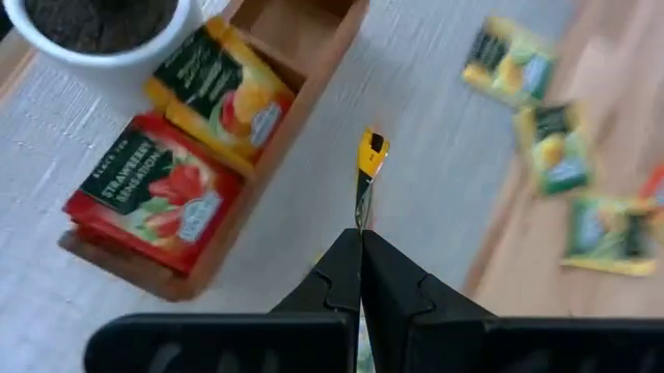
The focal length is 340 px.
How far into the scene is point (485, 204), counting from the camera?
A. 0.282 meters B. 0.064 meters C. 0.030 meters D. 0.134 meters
A.
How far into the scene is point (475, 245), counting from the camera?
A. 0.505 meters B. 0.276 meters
B.
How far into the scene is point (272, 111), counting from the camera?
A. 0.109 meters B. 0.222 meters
B.
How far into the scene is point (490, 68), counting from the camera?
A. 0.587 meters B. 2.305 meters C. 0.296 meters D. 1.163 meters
C.
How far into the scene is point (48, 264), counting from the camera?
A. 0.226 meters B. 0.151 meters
A.
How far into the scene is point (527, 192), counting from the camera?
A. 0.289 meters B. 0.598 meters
A.
